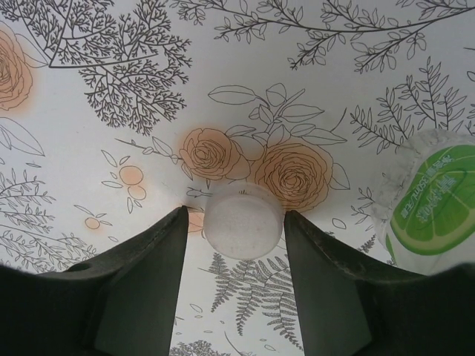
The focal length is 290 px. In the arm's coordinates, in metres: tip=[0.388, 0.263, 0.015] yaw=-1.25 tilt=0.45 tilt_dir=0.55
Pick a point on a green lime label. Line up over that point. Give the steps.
Green lime label: pixel (427, 211)
Going straight down, the gripper lands at: (235, 214)
Gap right in the image ≈ 0.070 m
Gap up in the image ≈ 0.029 m
Image right, in the arm's axes = (cos(yaw), sin(yaw)) = (cos(-1.25), sin(-1.25)) = (0.315, -0.949)
Image up, in the arm's axes = (-sin(yaw), cos(yaw)) = (0.949, 0.315)
Move = gap right × image right + gap up × image up = 0.070 × (0.315, -0.949) + 0.029 × (0.949, 0.315) = (0.050, -0.057) m
New position = tip + move = (0.388, 0.263) + (0.050, -0.057) = (0.438, 0.206) m
Distance to move = √(0.050² + (-0.057)²) = 0.076 m
Already lined up (within 0.02 m)? 0.076 ≥ 0.02, so no
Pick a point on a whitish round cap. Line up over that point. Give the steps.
Whitish round cap: pixel (244, 221)
Going straight down, the gripper lands at: (235, 214)
Gap right in the image ≈ 0.006 m
Gap up in the image ≈ 0.002 m
Image right, in the arm's axes = (cos(yaw), sin(yaw)) = (cos(-1.25), sin(-1.25)) = (0.315, -0.949)
Image up, in the arm's axes = (-sin(yaw), cos(yaw)) = (0.949, 0.315)
Move = gap right × image right + gap up × image up = 0.006 × (0.315, -0.949) + 0.002 × (0.949, 0.315) = (0.004, -0.005) m
New position = tip + move = (0.388, 0.263) + (0.004, -0.005) = (0.392, 0.258) m
Distance to move = √(0.004² + (-0.005)²) = 0.006 m
Already lined up (within 0.02 m)? 0.006 < 0.02, so yes
